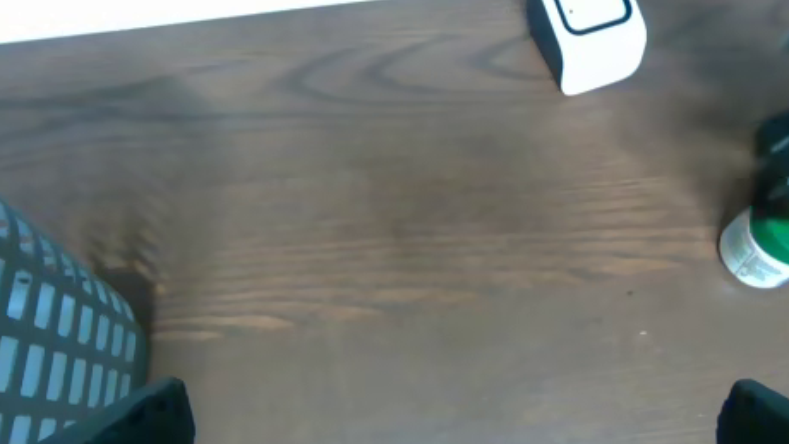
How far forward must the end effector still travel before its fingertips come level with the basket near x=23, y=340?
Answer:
About 158 millimeters.
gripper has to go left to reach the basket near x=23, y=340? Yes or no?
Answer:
Yes.
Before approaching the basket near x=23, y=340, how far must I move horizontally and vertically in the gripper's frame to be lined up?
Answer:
224 millimeters left; 115 millimeters down.
